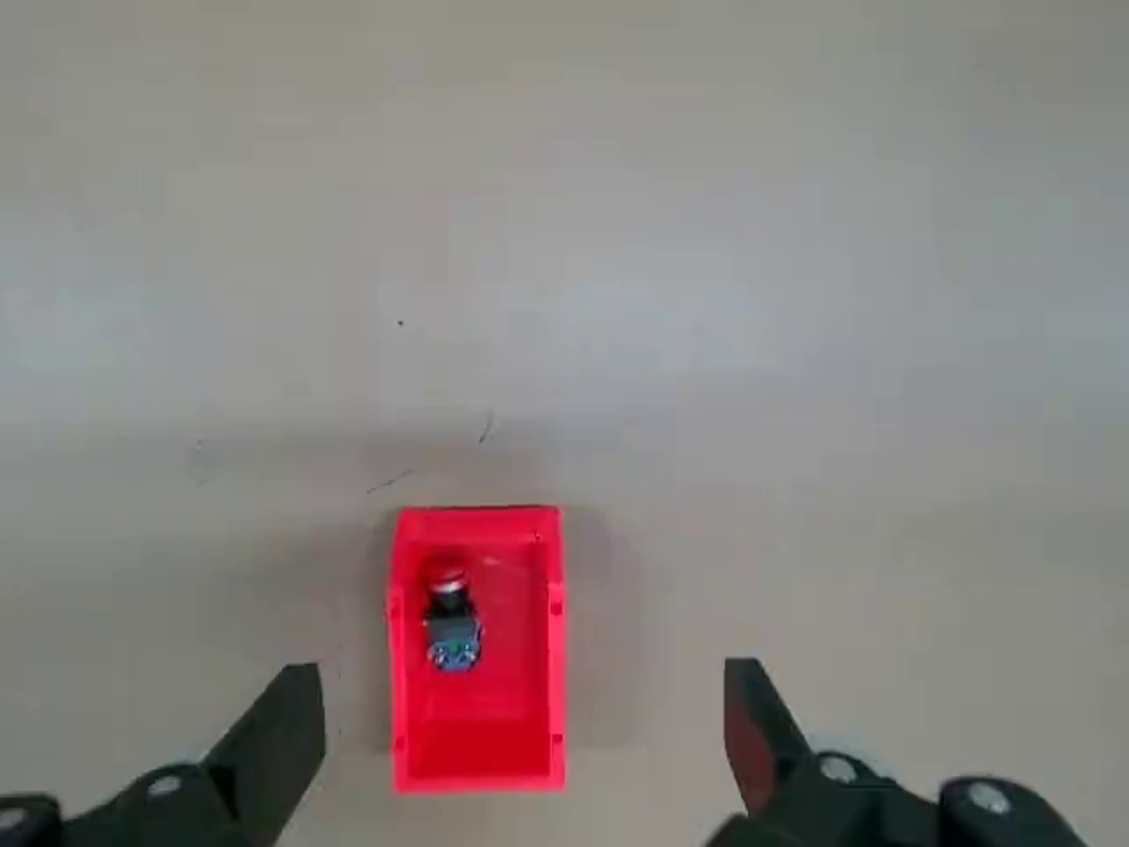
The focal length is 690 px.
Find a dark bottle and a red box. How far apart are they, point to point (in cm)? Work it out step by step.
Dark bottle: pixel (448, 613), depth: about 47.8 cm
Red box: pixel (477, 644), depth: about 48.7 cm
Offset across the image: about 3.1 cm
Depth offset = 48.7 - 47.8 = 0.9 cm
Total distance = sqrt(offset across the image^2 + depth offset^2) = sqrt(3.1^2 + 0.9^2) = 3.2 cm
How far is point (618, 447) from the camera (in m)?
0.512
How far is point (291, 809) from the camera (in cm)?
12.1
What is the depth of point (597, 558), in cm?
51.9
